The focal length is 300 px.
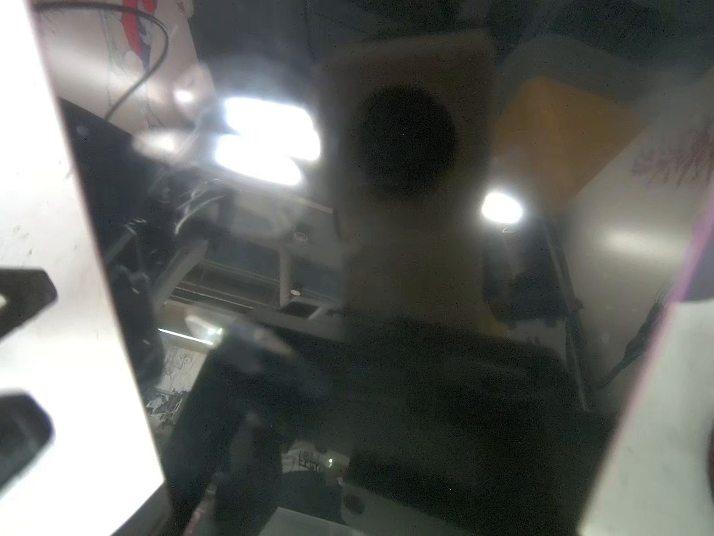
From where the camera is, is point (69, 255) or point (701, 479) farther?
point (69, 255)

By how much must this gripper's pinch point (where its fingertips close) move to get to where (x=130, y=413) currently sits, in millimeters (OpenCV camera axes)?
(-117, 23, 59)

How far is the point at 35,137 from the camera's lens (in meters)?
0.192

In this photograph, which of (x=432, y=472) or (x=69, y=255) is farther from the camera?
(x=69, y=255)

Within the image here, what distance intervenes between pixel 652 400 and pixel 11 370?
0.339 m

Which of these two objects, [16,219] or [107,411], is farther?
[16,219]

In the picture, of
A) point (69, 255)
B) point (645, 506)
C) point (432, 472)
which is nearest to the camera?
point (432, 472)

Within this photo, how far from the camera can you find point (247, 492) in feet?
0.215

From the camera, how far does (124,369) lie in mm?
160

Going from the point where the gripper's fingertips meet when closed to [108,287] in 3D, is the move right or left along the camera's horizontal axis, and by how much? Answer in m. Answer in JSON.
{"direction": "left", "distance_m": 0.141}

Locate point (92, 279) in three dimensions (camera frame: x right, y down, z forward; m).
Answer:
(-0.156, 0.006, 0.170)

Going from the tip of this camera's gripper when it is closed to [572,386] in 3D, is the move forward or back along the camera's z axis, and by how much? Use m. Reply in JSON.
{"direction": "back", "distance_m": 0.055}

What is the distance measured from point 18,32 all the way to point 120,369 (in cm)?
25.5

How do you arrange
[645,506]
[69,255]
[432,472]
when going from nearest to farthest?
[432,472] → [645,506] → [69,255]

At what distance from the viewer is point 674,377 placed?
0.158 metres

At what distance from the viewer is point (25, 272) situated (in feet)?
0.394

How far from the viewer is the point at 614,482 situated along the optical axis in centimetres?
14.8

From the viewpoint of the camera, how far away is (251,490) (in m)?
0.066

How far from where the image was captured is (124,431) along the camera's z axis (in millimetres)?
153

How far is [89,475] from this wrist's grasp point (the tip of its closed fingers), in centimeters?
15.2

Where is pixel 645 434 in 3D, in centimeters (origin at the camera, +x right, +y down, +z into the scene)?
(13.9, 7.5, 15.2)

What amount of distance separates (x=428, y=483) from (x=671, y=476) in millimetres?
182

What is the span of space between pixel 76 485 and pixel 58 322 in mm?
81

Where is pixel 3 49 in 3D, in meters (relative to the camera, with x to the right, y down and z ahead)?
(-0.262, -0.151, 0.209)

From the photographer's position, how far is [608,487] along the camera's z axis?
0.148 m

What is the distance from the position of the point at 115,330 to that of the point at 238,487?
148mm

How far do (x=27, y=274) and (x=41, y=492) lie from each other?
0.359 ft
